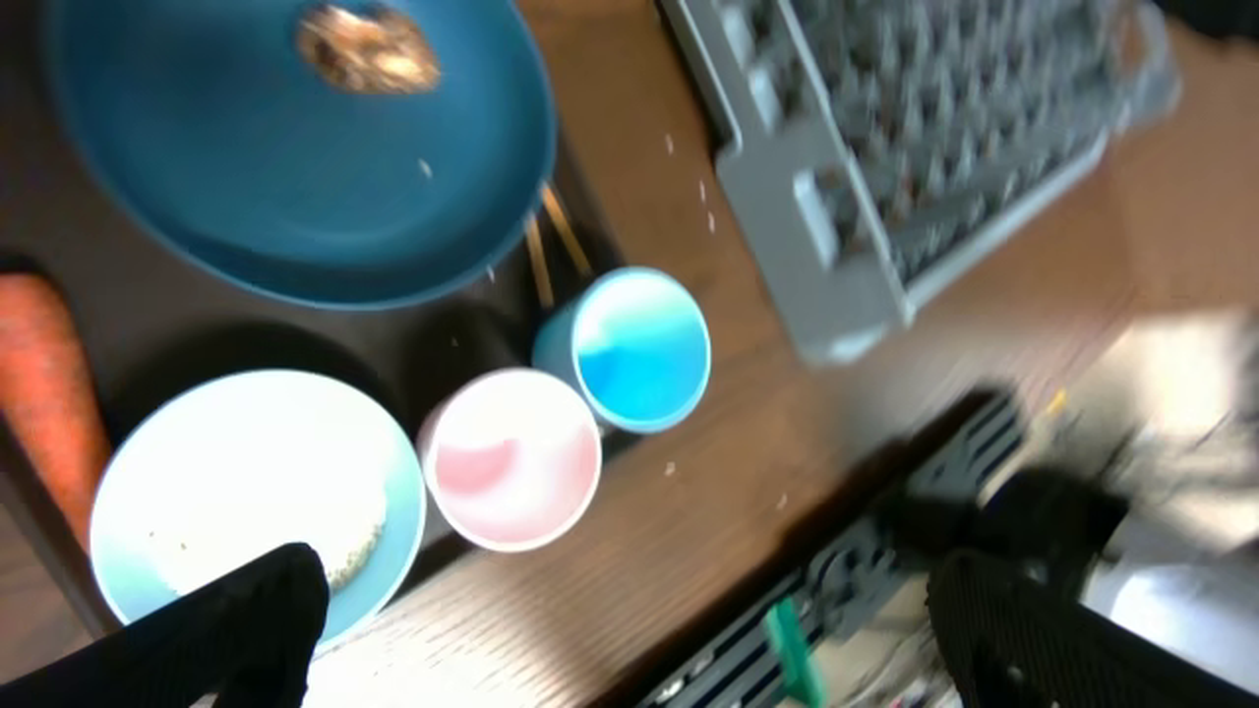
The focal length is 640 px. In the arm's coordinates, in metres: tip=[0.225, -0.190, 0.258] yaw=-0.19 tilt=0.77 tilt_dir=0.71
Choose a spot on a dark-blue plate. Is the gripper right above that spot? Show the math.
Dark-blue plate: pixel (339, 197)
Spot straight below the gripper: (366, 475)
Gap right in the image: about -0.017 m
Gap up in the image: about 0.138 m
Image right, in the arm's axes = (cos(yaw), sin(yaw)) = (cos(-0.19), sin(-0.19)) = (0.982, -0.189)
Image up, in the arm's axes = (-sin(yaw), cos(yaw)) = (0.189, 0.982)
Move = gap right * image right + gap up * image up = -0.017 * (0.982, -0.189) + 0.138 * (0.189, 0.982) = (0.009, 0.139) m
Goal = tip + move = (0.225, -0.190) + (0.009, 0.139) = (0.234, -0.051) m
Distance to move = sqrt(0.009^2 + 0.139^2) = 0.139 m
Lined up (within 0.02 m)? 0.139 >= 0.02, so no
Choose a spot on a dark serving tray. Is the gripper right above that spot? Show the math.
Dark serving tray: pixel (178, 331)
Spot straight below the gripper: (366, 475)
Gap right in the image: about -0.080 m
Gap up in the image: about 0.065 m
Image right, in the arm's axes = (cos(yaw), sin(yaw)) = (cos(-0.19), sin(-0.19)) = (0.982, -0.189)
Image up, in the arm's axes = (-sin(yaw), cos(yaw)) = (0.189, 0.982)
Move = gap right * image right + gap up * image up = -0.080 * (0.982, -0.189) + 0.065 * (0.189, 0.982) = (-0.066, 0.079) m
Goal = tip + move = (0.225, -0.190) + (-0.066, 0.079) = (0.159, -0.111) m
Distance to move = sqrt((-0.066)^2 + 0.079^2) = 0.103 m
Lined up (within 0.02 m)? 0.103 >= 0.02, so no
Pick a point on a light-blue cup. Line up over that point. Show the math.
Light-blue cup: pixel (622, 343)
Spot straight below the gripper: (366, 475)
Gap right in the image: about 0.126 m
Gap up in the image: about 0.070 m
Image right, in the arm's axes = (cos(yaw), sin(yaw)) = (cos(-0.19), sin(-0.19)) = (0.982, -0.189)
Image up, in the arm's axes = (-sin(yaw), cos(yaw)) = (0.189, 0.982)
Move = gap right * image right + gap up * image up = 0.126 * (0.982, -0.189) + 0.070 * (0.189, 0.982) = (0.137, 0.045) m
Goal = tip + move = (0.225, -0.190) + (0.137, 0.045) = (0.362, -0.145) m
Distance to move = sqrt(0.137^2 + 0.045^2) = 0.144 m
Lined up before moving (within 0.02 m)? 0.144 >= 0.02, so no
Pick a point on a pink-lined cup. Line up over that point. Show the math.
Pink-lined cup: pixel (508, 445)
Spot straight below the gripper: (366, 475)
Gap right in the image: about 0.069 m
Gap up in the image: about 0.014 m
Image right, in the arm's axes = (cos(yaw), sin(yaw)) = (cos(-0.19), sin(-0.19)) = (0.982, -0.189)
Image up, in the arm's axes = (-sin(yaw), cos(yaw)) = (0.189, 0.982)
Move = gap right * image right + gap up * image up = 0.069 * (0.982, -0.189) + 0.014 * (0.189, 0.982) = (0.070, 0.001) m
Goal = tip + move = (0.225, -0.190) + (0.070, 0.001) = (0.295, -0.189) m
Distance to move = sqrt(0.070^2 + 0.001^2) = 0.070 m
Lined up before moving (within 0.02 m)? 0.070 >= 0.02, so no
